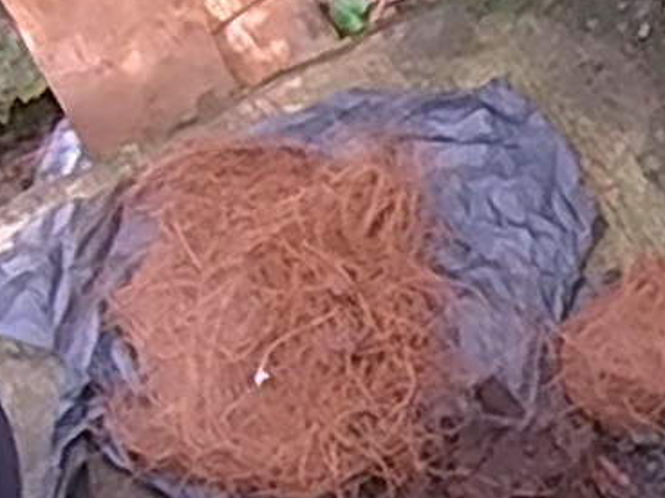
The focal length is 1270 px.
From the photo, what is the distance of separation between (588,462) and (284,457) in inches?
5.80

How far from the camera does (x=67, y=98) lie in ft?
2.399

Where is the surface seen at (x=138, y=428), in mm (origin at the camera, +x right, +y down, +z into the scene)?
(-90, 84, 597)

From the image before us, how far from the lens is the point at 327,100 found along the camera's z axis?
2.272ft

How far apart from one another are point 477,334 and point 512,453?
0.252ft

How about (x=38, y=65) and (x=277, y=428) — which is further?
(x=38, y=65)

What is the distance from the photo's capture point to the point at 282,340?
0.578 metres

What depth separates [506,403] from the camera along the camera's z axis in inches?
24.65

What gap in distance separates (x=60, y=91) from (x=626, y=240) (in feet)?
1.073

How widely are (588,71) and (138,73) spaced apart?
0.256 metres

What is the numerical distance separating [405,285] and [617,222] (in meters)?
0.151

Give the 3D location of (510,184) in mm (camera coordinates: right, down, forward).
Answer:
(95, -34, 672)

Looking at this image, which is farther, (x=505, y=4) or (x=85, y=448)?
(x=505, y=4)

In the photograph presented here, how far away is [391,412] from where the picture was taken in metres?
0.571

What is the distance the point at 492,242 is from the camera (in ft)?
2.189

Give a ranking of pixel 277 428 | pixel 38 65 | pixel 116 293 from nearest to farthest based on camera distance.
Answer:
pixel 277 428 → pixel 116 293 → pixel 38 65

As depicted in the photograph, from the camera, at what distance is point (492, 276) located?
0.663m

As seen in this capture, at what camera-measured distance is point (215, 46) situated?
73.9 centimetres

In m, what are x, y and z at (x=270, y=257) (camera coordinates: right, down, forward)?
(-0.029, 0.004, 0.591)

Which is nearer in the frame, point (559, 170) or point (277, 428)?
point (277, 428)

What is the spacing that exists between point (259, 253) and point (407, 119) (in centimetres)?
13.2

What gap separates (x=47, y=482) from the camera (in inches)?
24.67

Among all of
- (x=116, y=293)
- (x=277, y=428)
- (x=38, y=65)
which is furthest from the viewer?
(x=38, y=65)
